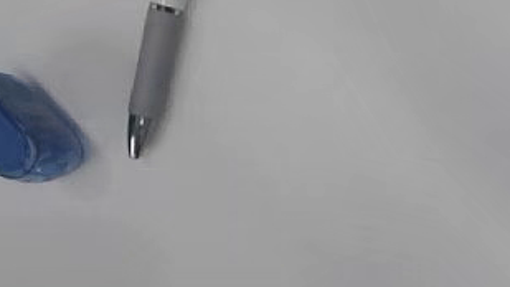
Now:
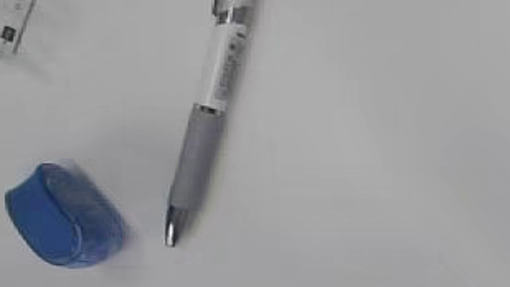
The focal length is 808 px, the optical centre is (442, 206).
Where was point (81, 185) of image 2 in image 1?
[33, 95]
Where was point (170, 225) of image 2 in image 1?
[132, 136]
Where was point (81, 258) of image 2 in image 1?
[36, 170]
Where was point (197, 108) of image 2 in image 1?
[153, 7]
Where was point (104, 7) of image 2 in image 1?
out of view
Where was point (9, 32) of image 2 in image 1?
out of view
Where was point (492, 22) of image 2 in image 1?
out of view
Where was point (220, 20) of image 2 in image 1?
out of view
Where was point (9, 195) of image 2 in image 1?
out of view
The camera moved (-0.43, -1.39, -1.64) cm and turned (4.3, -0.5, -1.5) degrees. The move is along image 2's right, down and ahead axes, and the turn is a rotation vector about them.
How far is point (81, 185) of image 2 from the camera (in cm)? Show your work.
Same point in image 1: (33, 95)
Lens distortion: small
Corrected for the turn = (33, 95) rotated by (-4.3, 0.5, 1.5) degrees = (47, 146)
Shift in y = 146 − 185 = -39 px
Pixels from centre = 146 − 206 = -60 px
Depth = (focal length × move down − pixels from centre × move ahead) ÷ shift = (808 × (-1.39) − (-60) × (-1.64)) ÷ (-39) = (-1123.12 − 98.4) ÷ (-39) = -1221.52 ÷ (-39) = 31.3 cm
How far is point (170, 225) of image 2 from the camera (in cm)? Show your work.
Same point in image 1: (132, 136)
Lens distortion: small
Corrected for the turn = (132, 136) rotated by (-4.3, 0.5, 1.5) degrees = (142, 189)
Shift in y = 189 − 225 = -36 px
Pixels from centre = 189 − 206 = -17 px
Depth = (focal length × move down − pixels from centre × move ahead) ÷ shift = (808 × (-1.39) − (-17) × (-1.64)) ÷ (-36) = (-1123.12 − 27.88) ÷ (-36) = -1151 ÷ (-36) = 32.0 cm
